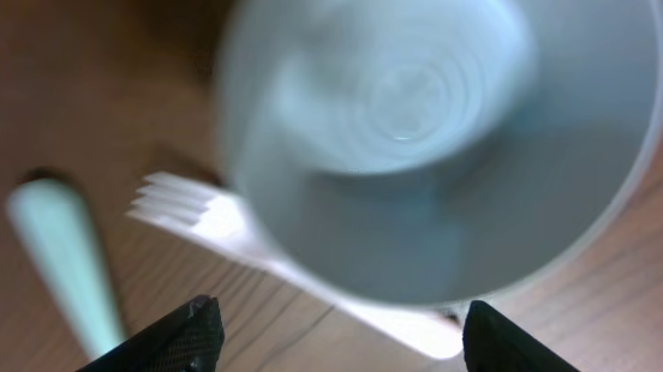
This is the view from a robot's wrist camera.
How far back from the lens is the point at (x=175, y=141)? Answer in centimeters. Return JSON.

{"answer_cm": 15.0}

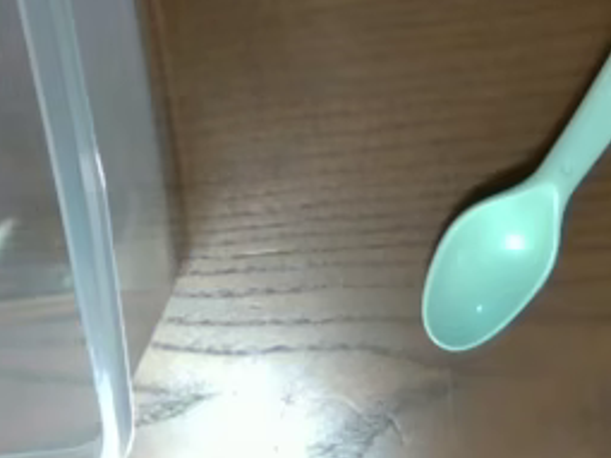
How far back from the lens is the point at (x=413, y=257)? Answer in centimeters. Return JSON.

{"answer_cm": 24.4}

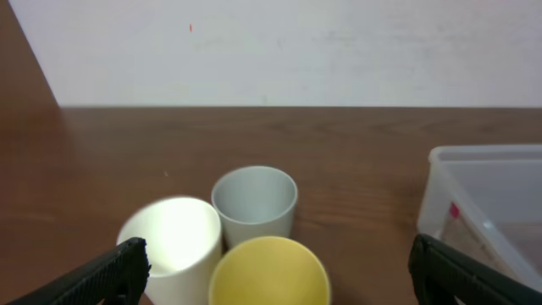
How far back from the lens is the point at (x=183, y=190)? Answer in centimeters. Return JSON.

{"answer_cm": 37.9}

